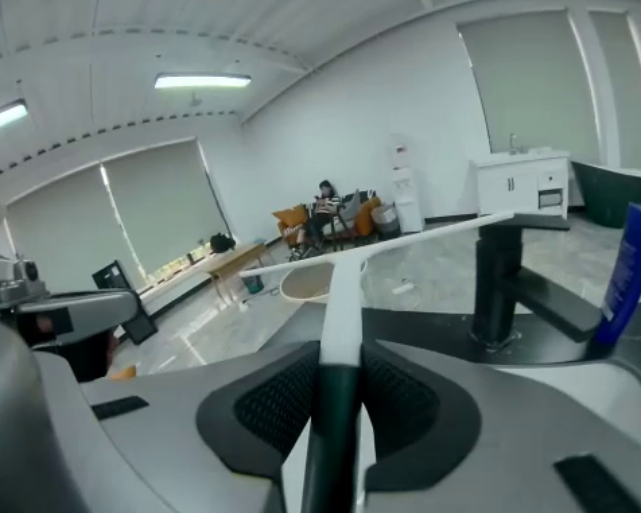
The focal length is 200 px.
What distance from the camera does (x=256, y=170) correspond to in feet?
12.99

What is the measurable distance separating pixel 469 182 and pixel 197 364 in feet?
11.22

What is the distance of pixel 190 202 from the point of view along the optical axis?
3171 millimetres

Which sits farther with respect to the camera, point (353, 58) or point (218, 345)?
point (353, 58)

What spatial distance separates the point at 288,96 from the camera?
2.82m

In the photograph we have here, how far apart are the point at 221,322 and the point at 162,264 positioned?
1791mm

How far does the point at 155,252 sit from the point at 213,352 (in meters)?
2.22

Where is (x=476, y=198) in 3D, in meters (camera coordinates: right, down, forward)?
(1.931, -0.705, 2.048)

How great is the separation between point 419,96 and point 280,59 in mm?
1838

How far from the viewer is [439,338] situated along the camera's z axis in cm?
27.6

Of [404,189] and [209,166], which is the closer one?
[404,189]

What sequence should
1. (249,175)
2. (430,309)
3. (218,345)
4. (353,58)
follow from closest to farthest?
(430,309), (218,345), (353,58), (249,175)

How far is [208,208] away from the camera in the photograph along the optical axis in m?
3.41

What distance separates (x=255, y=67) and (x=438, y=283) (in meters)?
3.44

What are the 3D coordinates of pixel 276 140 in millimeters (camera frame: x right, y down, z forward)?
(-839, -2094, 3375)

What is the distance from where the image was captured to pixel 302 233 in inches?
119.38

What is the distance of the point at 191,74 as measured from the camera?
4.636ft

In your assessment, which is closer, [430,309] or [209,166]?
[430,309]

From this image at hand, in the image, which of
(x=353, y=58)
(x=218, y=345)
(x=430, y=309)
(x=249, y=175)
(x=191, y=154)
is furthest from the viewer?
(x=249, y=175)

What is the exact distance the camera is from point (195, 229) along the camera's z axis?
3.27 m

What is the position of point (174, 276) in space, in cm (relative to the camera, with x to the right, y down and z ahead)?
(-233.0, 34.7, 294.4)

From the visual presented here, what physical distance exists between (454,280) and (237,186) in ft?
12.61

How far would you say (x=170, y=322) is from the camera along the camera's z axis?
2.39m
